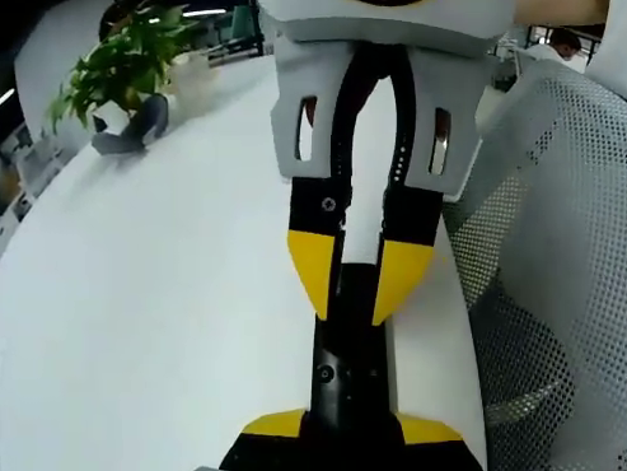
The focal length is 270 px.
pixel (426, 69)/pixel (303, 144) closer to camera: Pixel (426, 69)
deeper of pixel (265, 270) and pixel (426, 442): Pixel (265, 270)
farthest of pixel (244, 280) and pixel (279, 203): Pixel (279, 203)
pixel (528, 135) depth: 0.143 m
